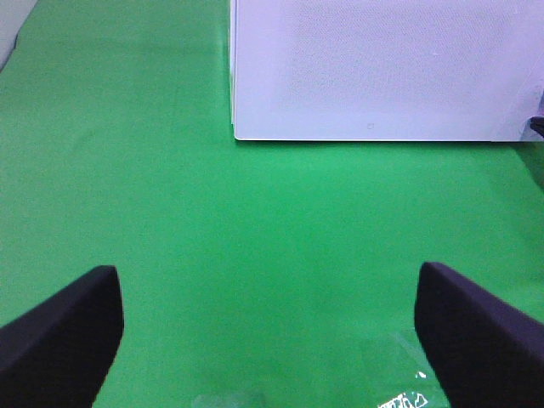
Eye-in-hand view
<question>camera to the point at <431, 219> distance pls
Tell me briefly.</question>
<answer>The z-distance from the camera to the point at <431, 219> is 48.1 centimetres.</answer>
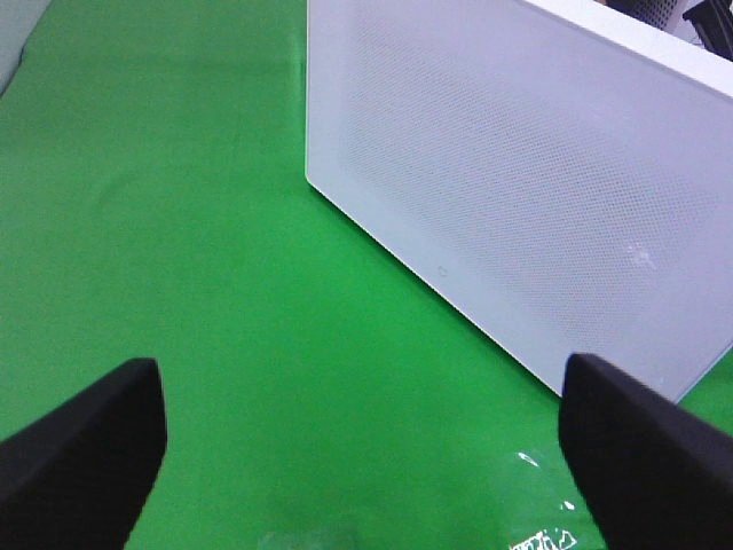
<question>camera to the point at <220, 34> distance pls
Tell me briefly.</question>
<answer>The z-distance from the camera to the point at <220, 34> is 76.1 centimetres.</answer>
